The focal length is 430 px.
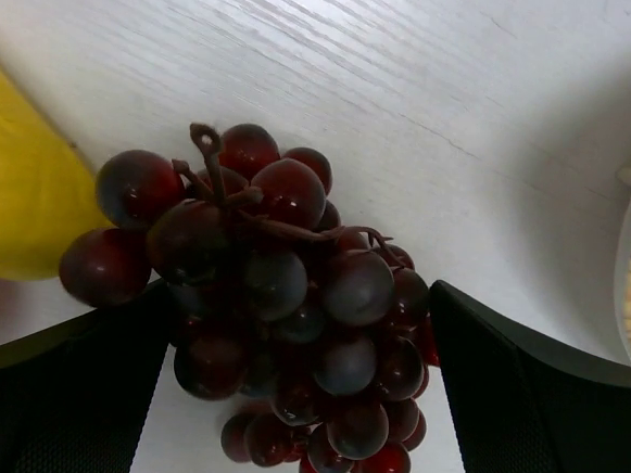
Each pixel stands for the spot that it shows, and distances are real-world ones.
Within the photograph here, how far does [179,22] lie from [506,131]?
0.413 feet

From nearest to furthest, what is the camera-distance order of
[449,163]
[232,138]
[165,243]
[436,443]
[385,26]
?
[165,243] < [232,138] < [385,26] < [449,163] < [436,443]

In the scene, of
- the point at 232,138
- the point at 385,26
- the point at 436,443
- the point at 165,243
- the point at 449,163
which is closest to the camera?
the point at 165,243

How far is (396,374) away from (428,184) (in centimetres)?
7.9

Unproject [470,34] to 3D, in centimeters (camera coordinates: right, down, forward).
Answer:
(5.6, -7.3, 15.2)

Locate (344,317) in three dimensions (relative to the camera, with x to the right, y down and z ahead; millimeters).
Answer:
(8, 21, 111)

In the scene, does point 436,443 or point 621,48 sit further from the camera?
point 436,443

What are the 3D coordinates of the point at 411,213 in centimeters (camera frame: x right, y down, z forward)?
(3.9, -0.9, 17.2)

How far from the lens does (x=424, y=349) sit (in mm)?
147

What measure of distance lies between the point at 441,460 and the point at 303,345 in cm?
15.7

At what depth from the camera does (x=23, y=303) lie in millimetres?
156

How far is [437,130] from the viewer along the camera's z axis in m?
0.162

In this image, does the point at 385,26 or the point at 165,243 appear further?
the point at 385,26

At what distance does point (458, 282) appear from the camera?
7.42 inches

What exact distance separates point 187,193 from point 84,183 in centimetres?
4.3

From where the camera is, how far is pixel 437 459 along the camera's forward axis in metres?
0.226

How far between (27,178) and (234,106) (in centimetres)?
6.6

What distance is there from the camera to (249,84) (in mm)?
145

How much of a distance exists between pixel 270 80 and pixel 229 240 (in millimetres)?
72

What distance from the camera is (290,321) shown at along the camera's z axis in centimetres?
11.2

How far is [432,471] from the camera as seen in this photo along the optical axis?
22.9 centimetres

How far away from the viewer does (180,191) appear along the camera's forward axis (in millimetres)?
108
